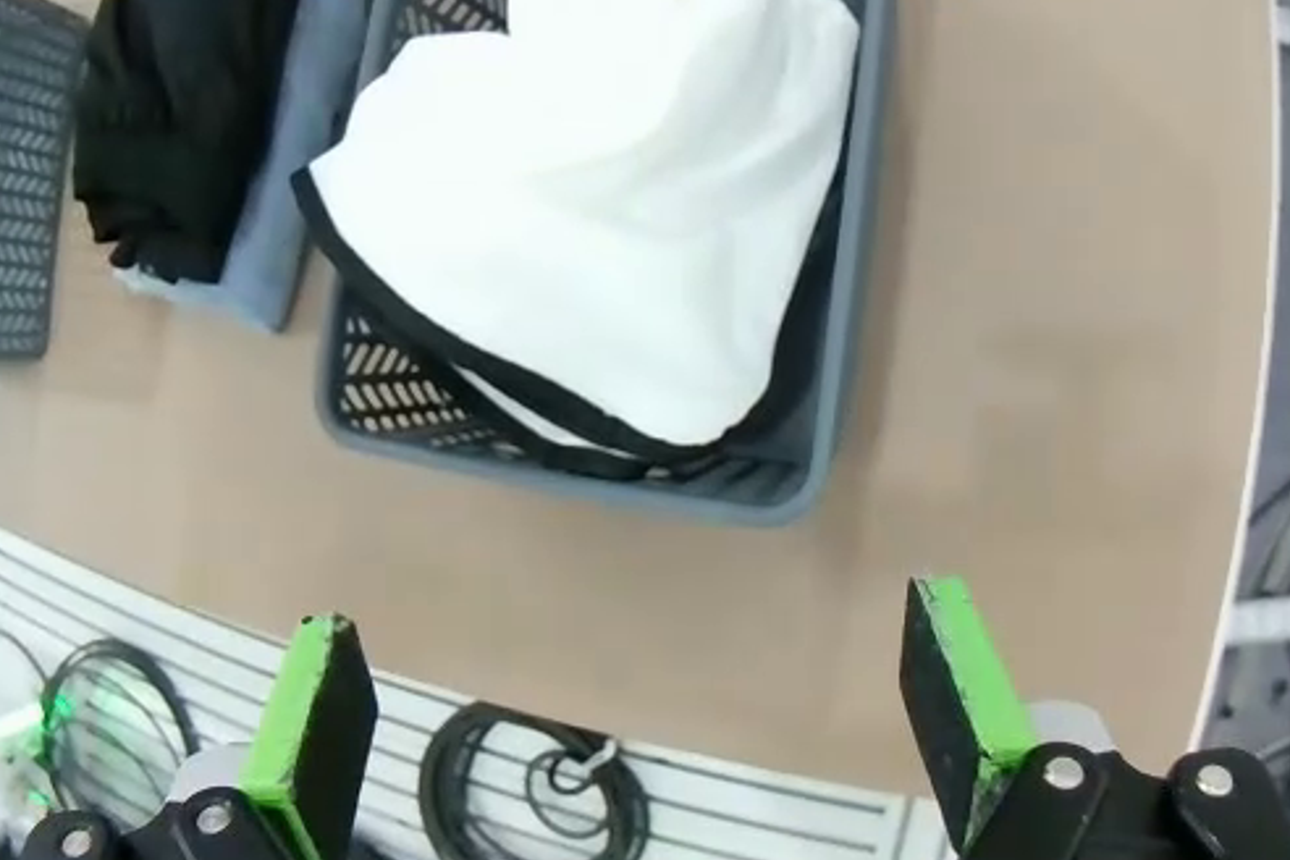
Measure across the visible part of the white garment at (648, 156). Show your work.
Real span ≈ 16.2 cm
Opposite edges: (473, 34), (800, 263)
Span in pixels = sqrt((800 - 473)^2 + (263 - 34)^2) = 399 px
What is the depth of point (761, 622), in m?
0.467
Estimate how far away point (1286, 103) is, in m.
1.159
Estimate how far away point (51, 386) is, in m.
0.624
